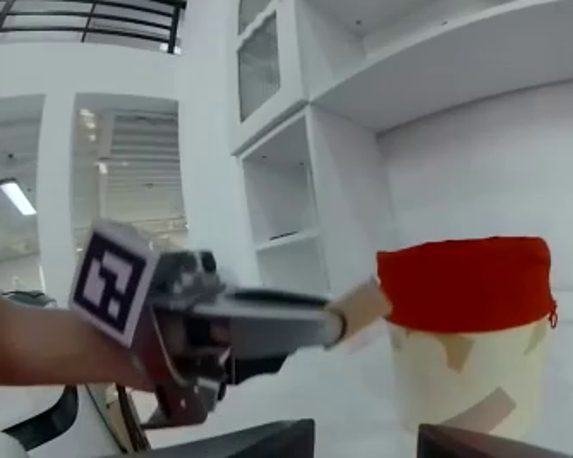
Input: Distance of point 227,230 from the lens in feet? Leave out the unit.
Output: 4.6
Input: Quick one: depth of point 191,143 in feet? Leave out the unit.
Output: 6.0
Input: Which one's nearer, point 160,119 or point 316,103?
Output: point 316,103
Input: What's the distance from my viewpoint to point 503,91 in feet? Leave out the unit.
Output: 1.3
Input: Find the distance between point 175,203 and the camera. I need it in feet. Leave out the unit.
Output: 14.2
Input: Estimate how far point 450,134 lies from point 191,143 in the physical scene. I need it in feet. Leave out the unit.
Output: 5.6
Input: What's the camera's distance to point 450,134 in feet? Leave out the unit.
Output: 1.6
